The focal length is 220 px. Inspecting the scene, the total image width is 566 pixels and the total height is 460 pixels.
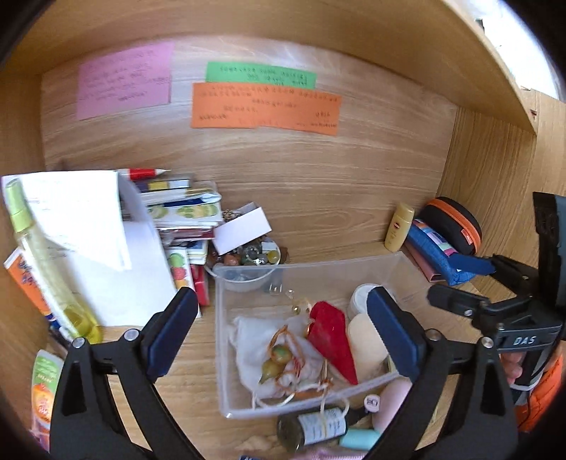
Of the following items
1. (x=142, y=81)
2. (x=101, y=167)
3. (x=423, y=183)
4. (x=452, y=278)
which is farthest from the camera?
(x=423, y=183)

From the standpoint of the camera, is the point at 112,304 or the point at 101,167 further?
the point at 101,167

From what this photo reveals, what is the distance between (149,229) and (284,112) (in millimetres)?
222

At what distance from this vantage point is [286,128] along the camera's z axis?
0.910 ft

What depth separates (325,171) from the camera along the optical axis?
330 millimetres

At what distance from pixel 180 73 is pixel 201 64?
2.9 centimetres

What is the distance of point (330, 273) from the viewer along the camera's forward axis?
269mm

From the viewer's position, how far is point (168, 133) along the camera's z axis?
23.3cm

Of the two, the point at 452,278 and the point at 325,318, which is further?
the point at 452,278

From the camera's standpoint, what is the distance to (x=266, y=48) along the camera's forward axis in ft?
0.674

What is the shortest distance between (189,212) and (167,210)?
2.4 cm

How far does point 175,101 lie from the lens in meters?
0.214

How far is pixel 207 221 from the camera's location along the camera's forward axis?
0.666ft

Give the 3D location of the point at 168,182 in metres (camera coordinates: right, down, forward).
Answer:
(-0.132, -0.054, 0.222)

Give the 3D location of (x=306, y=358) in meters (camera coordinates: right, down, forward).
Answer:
(0.022, 0.121, 0.177)

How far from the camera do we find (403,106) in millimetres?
299

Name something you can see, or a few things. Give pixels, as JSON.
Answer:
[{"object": "green spray bottle", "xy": [46, 262]}, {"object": "small glass bottle", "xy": [315, 426]}, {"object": "clear plastic box", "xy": [305, 268]}]

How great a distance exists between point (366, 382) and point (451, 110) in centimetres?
52.9
